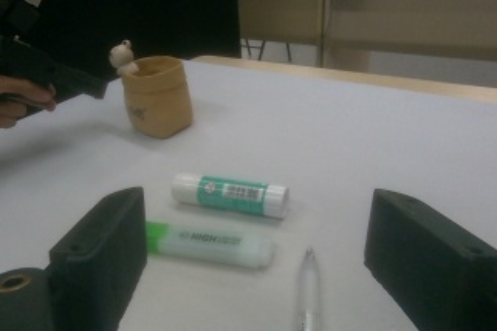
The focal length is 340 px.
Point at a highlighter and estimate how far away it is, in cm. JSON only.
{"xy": [231, 248], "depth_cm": 22.9}
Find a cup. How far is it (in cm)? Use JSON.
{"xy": [157, 90], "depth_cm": 37.3}
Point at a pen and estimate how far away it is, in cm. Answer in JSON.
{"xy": [308, 274], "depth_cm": 21.1}
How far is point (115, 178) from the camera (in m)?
0.35
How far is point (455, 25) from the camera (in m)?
1.42
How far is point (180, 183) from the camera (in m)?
0.29
